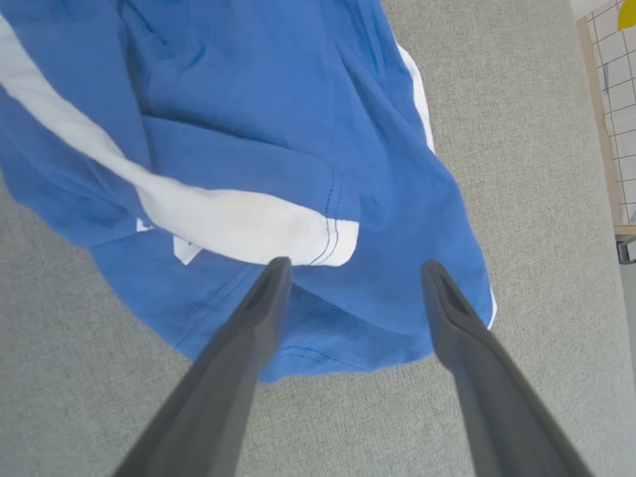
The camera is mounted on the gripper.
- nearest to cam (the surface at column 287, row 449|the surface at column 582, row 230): the surface at column 287, row 449
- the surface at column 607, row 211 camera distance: 0.266 m
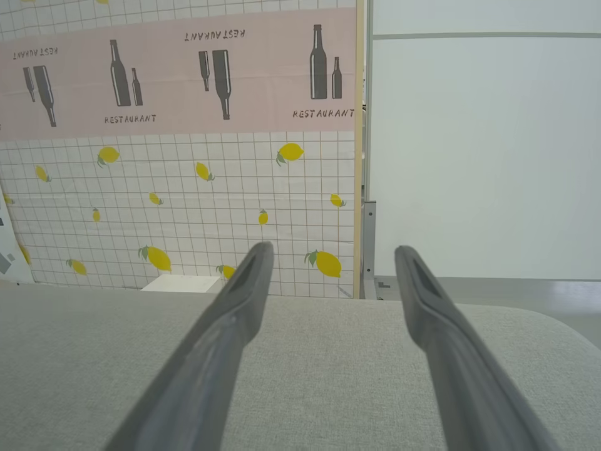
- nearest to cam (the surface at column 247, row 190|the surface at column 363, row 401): the surface at column 363, row 401
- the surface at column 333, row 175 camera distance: 0.907 m
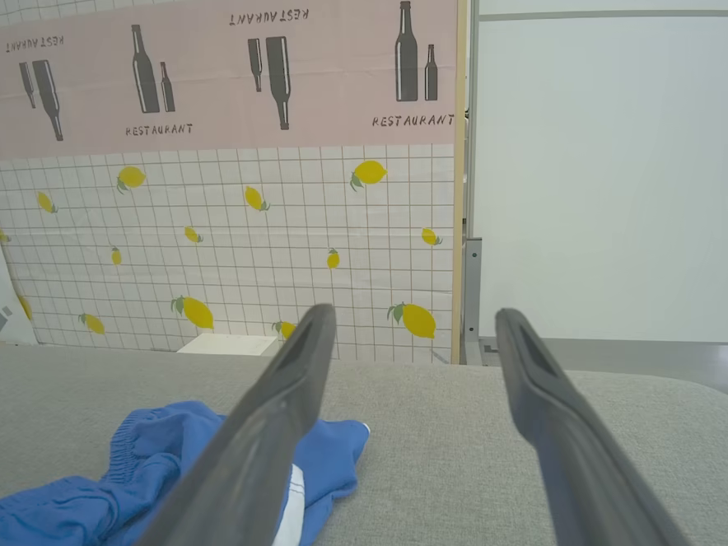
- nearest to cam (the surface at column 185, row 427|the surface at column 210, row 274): the surface at column 185, row 427
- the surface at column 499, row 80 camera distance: 0.942 m
